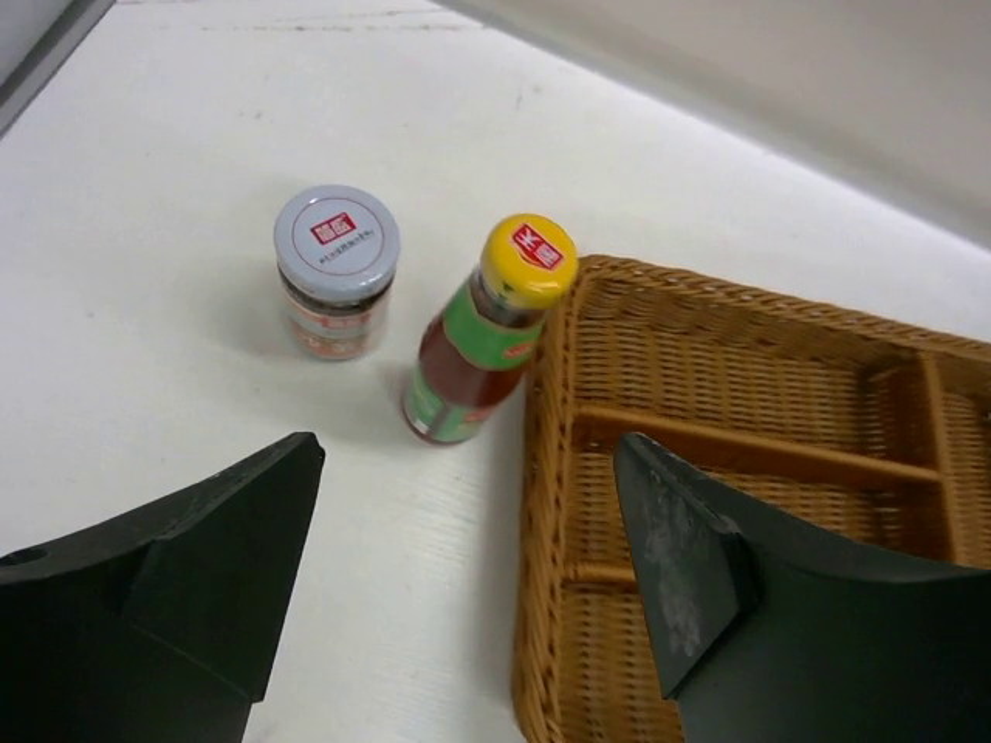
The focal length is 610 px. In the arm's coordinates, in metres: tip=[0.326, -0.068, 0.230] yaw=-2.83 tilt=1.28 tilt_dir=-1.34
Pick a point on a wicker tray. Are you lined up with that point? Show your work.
Wicker tray: pixel (844, 417)
Where the gripper would land if lowered straight down: (373, 549)
Gap right in the image: about 0.338 m
Gap up in the image: about 0.102 m
Image right, in the arm's axes = (cos(yaw), sin(yaw)) = (cos(-2.83), sin(-2.83)) = (-0.952, -0.307)
Image up, in the arm's axes = (-sin(yaw), cos(yaw)) = (0.307, -0.952)
Move = gap right * image right + gap up * image up = 0.338 * (-0.952, -0.307) + 0.102 * (0.307, -0.952) = (-0.290, -0.201) m
Goal = tip + move = (0.326, -0.068) + (-0.290, -0.201) = (0.036, -0.269) m
Distance to move = sqrt((-0.290)^2 + (-0.201)^2) = 0.353 m
Lined up (within 0.02 m)? 0.353 >= 0.02, so no
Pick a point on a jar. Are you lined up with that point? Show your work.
Jar: pixel (335, 231)
Where the gripper would land if lowered straight down: (373, 549)
Gap right in the image: about -0.039 m
Gap up in the image: about 0.141 m
Image right, in the arm's axes = (cos(yaw), sin(yaw)) = (cos(-2.83), sin(-2.83)) = (-0.952, -0.307)
Image up, in the arm's axes = (-sin(yaw), cos(yaw)) = (0.307, -0.952)
Move = gap right * image right + gap up * image up = -0.039 * (-0.952, -0.307) + 0.141 * (0.307, -0.952) = (0.080, -0.122) m
Goal = tip + move = (0.326, -0.068) + (0.080, -0.122) = (0.406, -0.190) m
Distance to move = sqrt(0.080^2 + (-0.122)^2) = 0.146 m
Lined up (within 0.02 m)? 0.146 >= 0.02, so no
